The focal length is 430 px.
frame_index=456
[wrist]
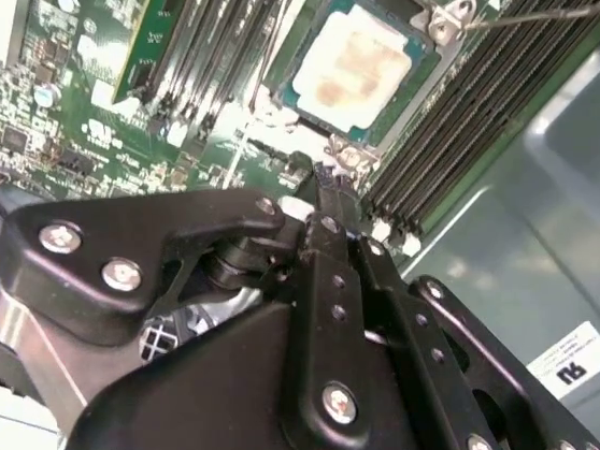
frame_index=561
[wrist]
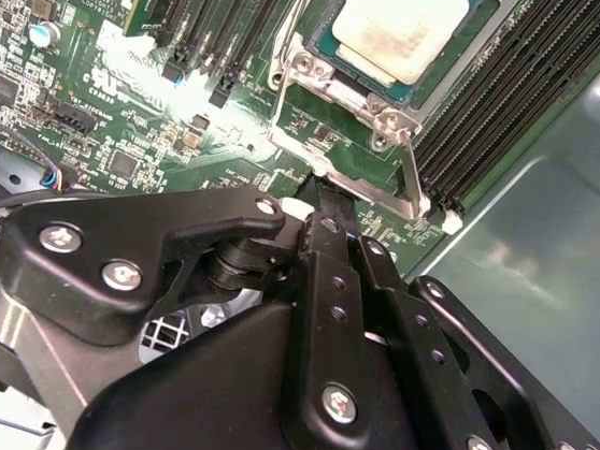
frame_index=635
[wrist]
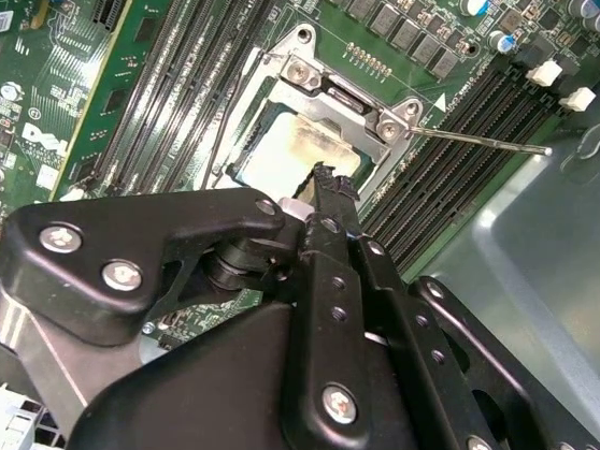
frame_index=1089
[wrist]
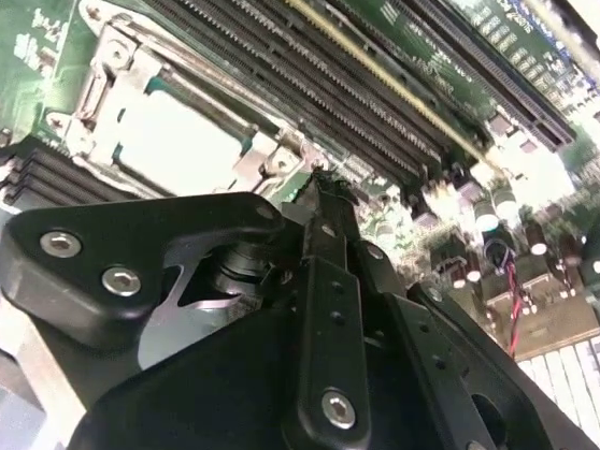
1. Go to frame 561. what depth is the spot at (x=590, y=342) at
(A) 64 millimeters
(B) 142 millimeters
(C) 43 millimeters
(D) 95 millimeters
B
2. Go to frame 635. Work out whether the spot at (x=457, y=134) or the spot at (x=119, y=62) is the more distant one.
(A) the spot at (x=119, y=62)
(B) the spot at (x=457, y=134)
B
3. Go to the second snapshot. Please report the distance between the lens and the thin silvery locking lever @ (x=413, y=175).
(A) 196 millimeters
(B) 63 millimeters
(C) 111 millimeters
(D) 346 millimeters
A
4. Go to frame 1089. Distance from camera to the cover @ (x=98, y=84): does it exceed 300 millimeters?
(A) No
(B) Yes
A
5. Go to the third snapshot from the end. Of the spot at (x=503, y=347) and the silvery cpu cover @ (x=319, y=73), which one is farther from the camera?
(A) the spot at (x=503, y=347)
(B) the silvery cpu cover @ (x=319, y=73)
B
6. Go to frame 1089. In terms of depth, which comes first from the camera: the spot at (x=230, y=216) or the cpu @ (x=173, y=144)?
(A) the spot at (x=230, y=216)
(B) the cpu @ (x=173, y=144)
A
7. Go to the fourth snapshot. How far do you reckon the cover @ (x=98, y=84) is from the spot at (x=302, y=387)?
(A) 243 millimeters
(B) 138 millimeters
B
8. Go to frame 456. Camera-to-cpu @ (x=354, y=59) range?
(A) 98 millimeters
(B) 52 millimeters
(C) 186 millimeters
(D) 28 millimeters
C
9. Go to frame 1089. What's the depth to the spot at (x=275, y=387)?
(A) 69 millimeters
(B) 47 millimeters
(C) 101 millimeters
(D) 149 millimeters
A
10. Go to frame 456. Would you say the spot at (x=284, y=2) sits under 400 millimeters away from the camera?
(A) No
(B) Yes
B
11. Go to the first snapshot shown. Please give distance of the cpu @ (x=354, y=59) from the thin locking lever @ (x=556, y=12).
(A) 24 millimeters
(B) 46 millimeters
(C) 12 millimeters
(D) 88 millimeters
D
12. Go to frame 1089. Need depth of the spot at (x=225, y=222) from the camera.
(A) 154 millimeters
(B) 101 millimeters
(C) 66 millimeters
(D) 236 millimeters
B
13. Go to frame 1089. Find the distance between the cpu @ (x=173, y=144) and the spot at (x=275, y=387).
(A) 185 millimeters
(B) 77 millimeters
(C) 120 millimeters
C
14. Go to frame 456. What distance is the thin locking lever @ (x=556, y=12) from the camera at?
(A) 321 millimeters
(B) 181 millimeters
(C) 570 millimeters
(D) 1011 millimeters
B
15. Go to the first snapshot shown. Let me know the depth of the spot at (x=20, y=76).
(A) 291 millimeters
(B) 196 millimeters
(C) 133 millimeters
B
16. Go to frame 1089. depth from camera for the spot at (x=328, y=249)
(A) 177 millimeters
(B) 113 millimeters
B
